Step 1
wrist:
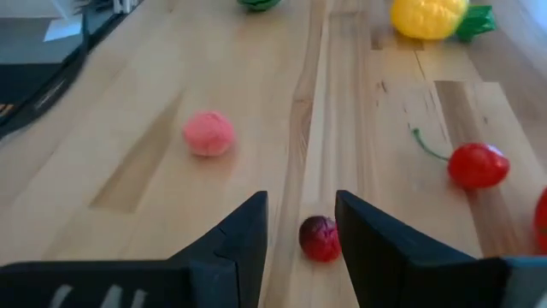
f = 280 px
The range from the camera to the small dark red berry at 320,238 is 5 inches.
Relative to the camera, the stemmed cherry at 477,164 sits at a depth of 5 inches.
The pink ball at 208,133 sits 6 inches from the camera.
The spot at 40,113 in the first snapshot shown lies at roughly 9 inches from the camera.
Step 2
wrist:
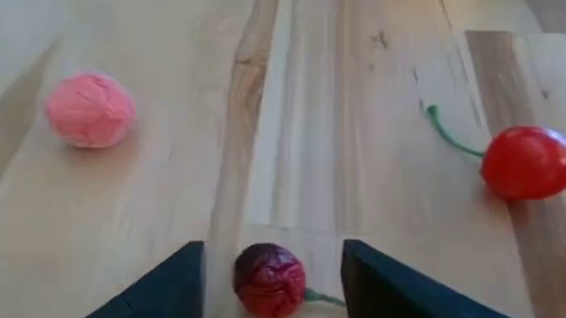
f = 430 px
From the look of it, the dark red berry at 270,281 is 4 inches from the camera.
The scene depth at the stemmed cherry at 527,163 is 5 inches.
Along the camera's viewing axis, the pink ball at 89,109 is 6 inches out.
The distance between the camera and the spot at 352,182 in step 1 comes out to 6 inches.
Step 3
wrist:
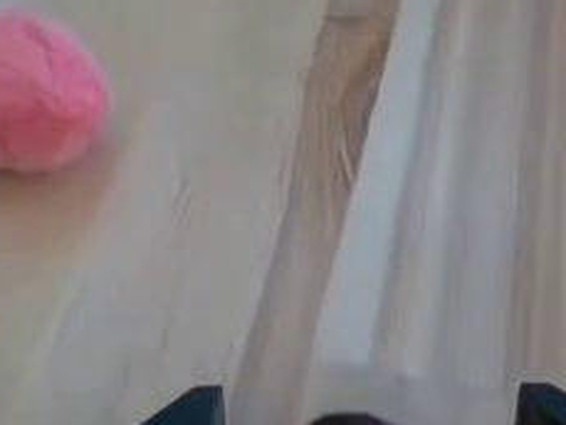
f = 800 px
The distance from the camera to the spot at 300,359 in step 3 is 5 inches.
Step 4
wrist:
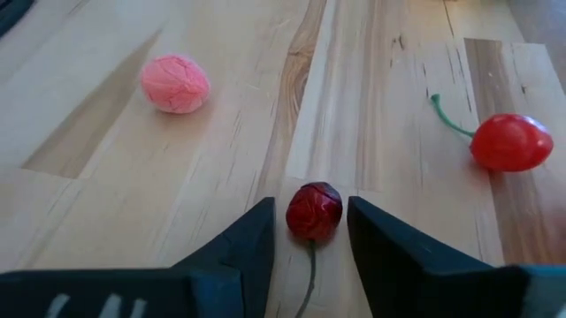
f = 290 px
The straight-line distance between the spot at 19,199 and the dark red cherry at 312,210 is 5 inches.
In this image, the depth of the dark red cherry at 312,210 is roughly 4 inches.
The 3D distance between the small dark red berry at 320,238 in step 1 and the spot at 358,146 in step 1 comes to 3 inches.
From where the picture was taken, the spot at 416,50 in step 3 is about 7 inches away.
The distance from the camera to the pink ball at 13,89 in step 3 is 5 inches.
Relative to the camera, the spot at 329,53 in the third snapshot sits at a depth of 7 inches.
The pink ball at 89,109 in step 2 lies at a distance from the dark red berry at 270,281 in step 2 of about 3 inches.
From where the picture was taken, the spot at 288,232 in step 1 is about 6 inches away.
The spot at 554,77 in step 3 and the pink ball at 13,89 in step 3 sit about 4 inches from each other.
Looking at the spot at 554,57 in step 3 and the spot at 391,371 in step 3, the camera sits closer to the spot at 391,371 in step 3.
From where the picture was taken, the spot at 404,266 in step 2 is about 4 inches away.
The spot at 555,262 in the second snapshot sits 5 inches from the camera.
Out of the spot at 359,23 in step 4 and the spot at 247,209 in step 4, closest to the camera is the spot at 247,209 in step 4.
